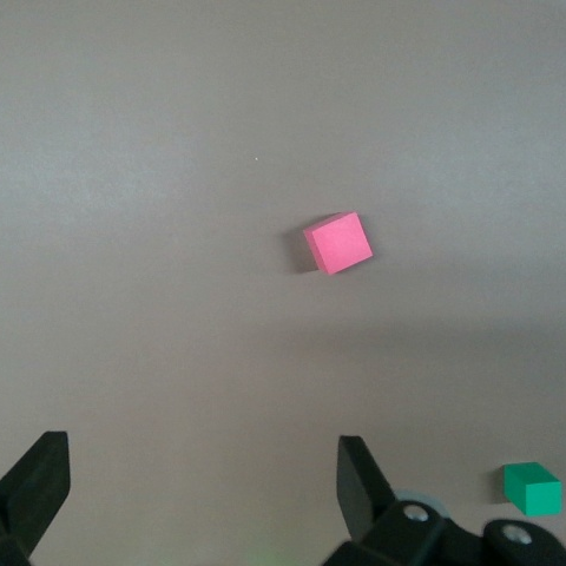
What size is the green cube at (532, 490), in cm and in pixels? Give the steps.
True size ~ 7.4 cm
Opposite edges: (532, 462), (532, 517)
Apparent size = 517 - 462 = 55 px
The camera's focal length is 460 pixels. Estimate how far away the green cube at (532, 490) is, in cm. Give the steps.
Depth = focal length * true size / apparent size = 460 * 7.4 / 55 = 61.9 cm
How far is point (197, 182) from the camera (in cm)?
60.5
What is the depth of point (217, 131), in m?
0.59
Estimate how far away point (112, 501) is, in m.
0.68
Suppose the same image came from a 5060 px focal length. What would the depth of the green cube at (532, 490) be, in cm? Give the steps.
Depth = focal length * true size / apparent size = 5060 * 7.4 / 55 = 680.8 cm
